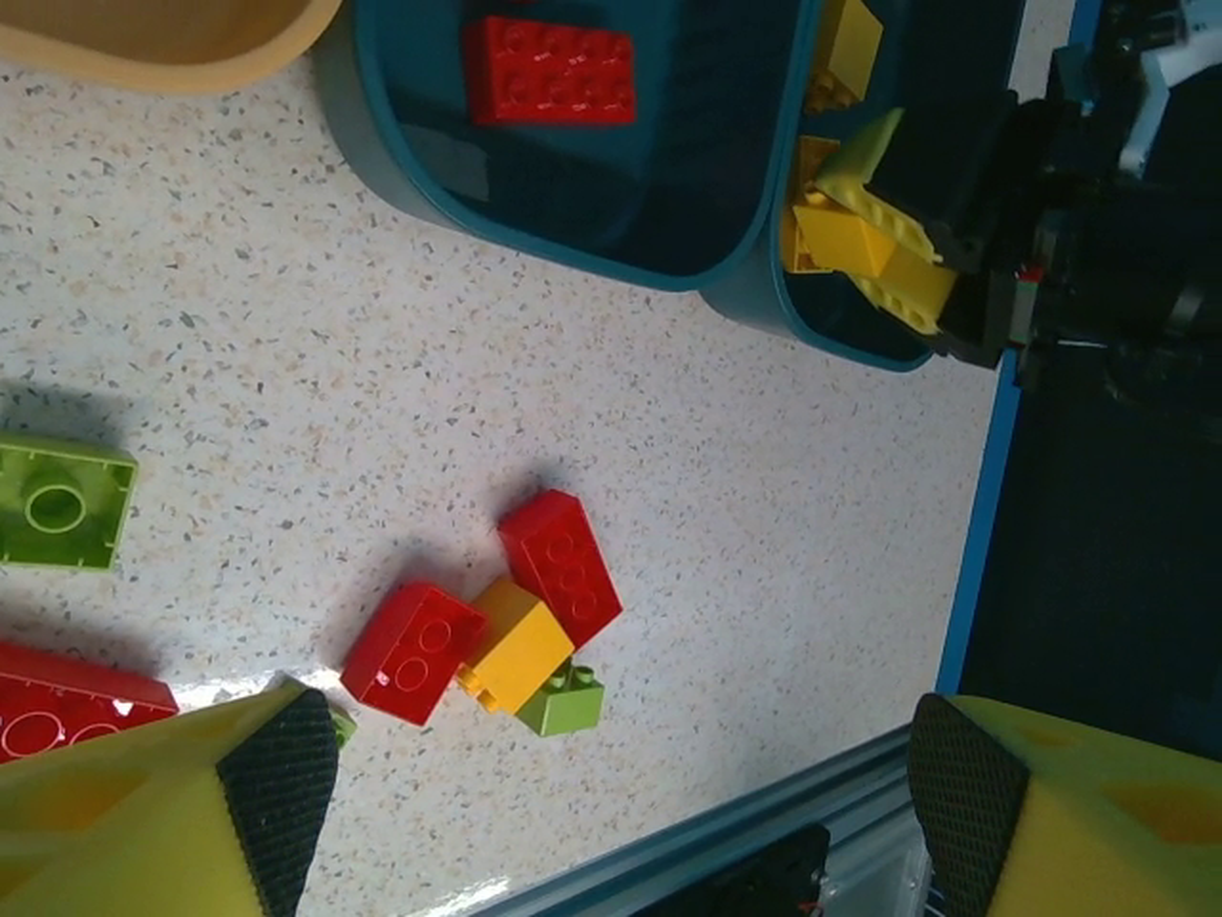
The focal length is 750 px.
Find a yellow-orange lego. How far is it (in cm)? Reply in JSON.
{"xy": [524, 648], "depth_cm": 29.3}
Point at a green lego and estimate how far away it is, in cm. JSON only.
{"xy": [65, 491], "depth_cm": 19.8}
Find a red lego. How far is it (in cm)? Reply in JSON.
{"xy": [531, 71], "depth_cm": 25.9}
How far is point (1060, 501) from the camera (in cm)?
62.3
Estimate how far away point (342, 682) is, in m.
0.27
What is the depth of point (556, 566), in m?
0.31
